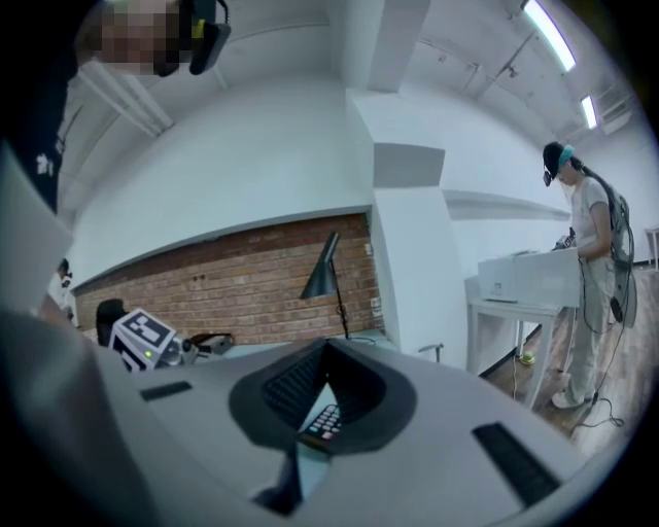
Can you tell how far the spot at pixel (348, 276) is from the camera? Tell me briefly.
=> Estimated at 832 millimetres.
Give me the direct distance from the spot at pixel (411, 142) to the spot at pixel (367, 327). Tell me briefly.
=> About 957 millimetres.
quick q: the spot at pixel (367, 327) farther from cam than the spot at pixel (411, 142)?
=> yes
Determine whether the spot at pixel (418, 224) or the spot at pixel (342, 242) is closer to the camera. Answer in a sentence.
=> The closer one is the spot at pixel (418, 224).
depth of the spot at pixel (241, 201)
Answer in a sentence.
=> It's roughly 708 millimetres from the lens.
